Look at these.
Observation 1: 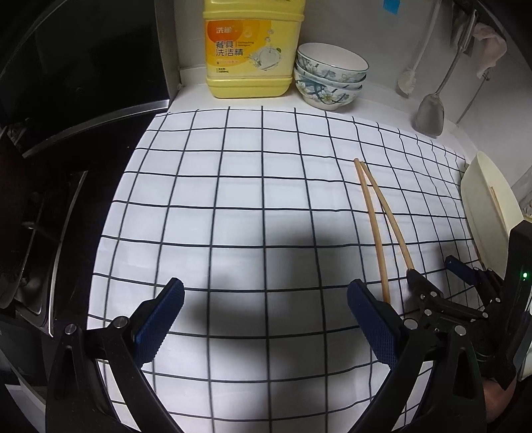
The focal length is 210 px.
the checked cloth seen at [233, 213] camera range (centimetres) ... 19.3
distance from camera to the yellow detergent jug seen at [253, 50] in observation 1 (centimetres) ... 21.1
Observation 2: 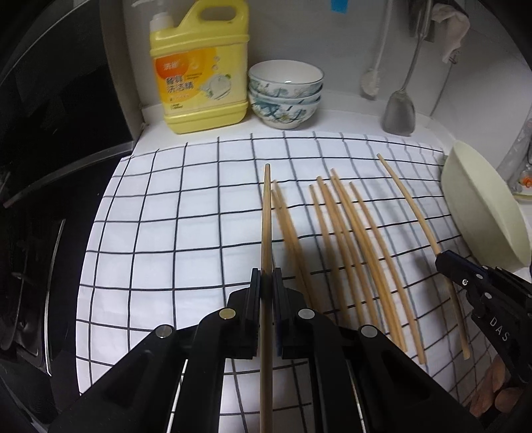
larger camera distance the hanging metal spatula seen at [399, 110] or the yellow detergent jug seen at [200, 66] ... hanging metal spatula
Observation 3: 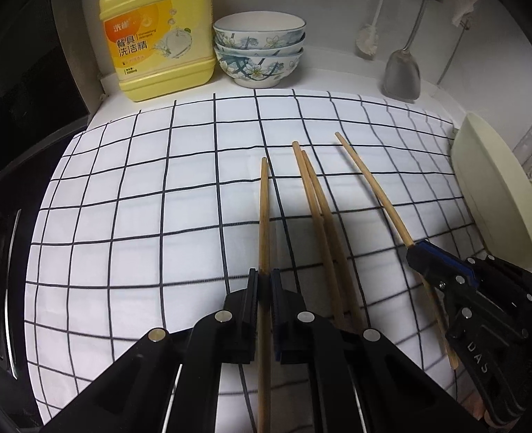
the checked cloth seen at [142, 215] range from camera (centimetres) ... 15.4
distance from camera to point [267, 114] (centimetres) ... 21.5
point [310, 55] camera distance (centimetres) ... 29.1
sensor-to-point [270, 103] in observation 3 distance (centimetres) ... 22.0
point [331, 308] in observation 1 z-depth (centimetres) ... 15.9
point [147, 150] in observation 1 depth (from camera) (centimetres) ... 21.0
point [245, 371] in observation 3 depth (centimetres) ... 10.8
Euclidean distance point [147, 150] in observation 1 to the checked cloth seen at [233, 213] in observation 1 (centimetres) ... 14.1
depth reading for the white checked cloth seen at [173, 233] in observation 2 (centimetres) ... 19.7
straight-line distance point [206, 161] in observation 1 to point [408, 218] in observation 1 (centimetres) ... 25.5
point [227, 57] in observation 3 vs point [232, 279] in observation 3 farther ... point [227, 57] in observation 3
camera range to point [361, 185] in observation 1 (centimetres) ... 22.4
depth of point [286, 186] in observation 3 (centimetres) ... 17.6
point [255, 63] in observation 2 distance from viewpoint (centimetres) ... 28.4
